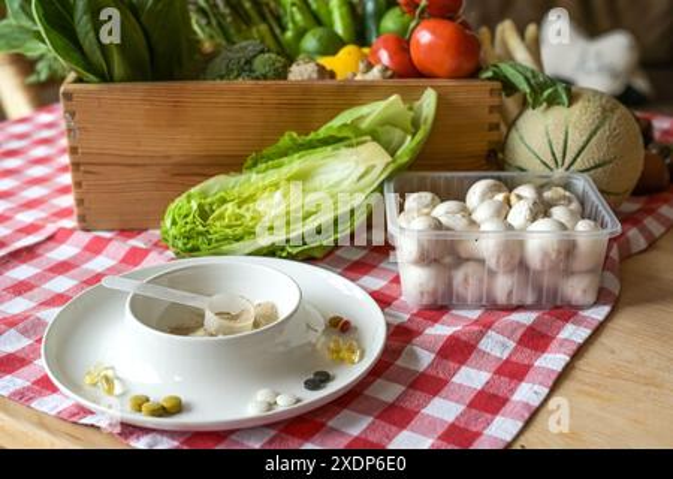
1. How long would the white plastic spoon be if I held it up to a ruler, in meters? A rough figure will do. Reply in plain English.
Looks like 0.11 m.
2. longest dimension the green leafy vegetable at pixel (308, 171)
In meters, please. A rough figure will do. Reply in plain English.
It's about 0.25 m long.
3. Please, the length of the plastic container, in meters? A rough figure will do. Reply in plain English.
It's 0.17 m long.
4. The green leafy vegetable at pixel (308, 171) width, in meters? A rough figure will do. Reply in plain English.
About 0.10 m, judging by the image.
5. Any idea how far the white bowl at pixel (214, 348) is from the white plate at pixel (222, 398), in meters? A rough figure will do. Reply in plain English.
I get 0.04 m.
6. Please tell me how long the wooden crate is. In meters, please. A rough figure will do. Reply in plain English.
It comes to about 0.39 m.
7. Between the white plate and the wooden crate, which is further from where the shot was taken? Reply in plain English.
I think the wooden crate.
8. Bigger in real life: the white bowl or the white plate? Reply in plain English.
The white plate, I'd say.
